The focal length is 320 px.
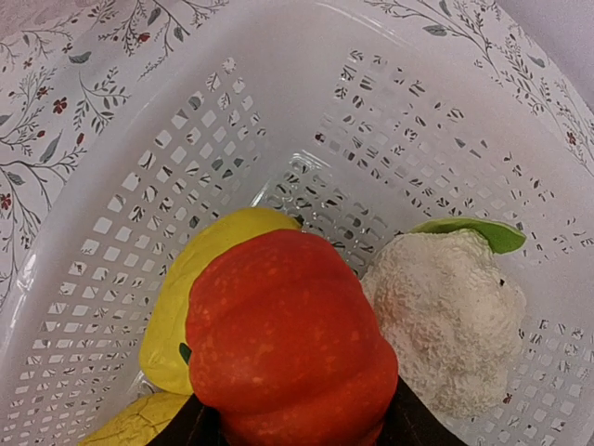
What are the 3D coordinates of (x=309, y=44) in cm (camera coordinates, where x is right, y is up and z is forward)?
(0.5, 8.0, 12.9)

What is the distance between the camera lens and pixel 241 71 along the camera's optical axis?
126mm

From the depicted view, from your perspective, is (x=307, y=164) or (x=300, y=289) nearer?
(x=300, y=289)

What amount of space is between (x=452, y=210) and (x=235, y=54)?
147 millimetres

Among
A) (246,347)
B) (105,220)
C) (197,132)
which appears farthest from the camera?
(197,132)

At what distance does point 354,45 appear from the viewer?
0.12 meters

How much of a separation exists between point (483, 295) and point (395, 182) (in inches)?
3.53

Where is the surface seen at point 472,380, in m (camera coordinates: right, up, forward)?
(0.077, -0.070, 0.113)

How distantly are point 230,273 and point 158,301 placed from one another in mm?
90

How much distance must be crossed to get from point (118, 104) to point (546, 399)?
0.35m

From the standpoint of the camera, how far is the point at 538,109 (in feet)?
0.76

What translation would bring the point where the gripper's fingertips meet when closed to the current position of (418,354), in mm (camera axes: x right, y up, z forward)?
(48, -3, 24)

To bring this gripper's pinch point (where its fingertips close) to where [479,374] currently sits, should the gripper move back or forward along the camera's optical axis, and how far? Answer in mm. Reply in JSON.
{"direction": "forward", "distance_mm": 19}

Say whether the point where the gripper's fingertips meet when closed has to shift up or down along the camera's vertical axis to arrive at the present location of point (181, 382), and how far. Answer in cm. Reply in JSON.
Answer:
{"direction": "down", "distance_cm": 2.8}

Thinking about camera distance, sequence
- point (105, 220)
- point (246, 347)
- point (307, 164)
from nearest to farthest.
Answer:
point (246, 347) → point (105, 220) → point (307, 164)

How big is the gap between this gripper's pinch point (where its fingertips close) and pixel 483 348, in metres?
0.08

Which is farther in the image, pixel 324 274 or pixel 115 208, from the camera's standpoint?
pixel 115 208

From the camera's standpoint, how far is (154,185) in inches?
4.83

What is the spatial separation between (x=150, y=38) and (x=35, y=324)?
235 mm

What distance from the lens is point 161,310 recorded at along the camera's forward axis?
0.456ft

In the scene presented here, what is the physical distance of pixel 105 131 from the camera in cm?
9.7

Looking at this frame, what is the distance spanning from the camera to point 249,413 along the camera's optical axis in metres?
0.06

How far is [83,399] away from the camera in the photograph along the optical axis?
136mm

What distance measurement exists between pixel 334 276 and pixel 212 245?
0.08 m

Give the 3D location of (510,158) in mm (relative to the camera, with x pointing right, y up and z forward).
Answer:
(99, 29, 122)

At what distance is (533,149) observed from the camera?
11.1 cm

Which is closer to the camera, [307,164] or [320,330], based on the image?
[320,330]
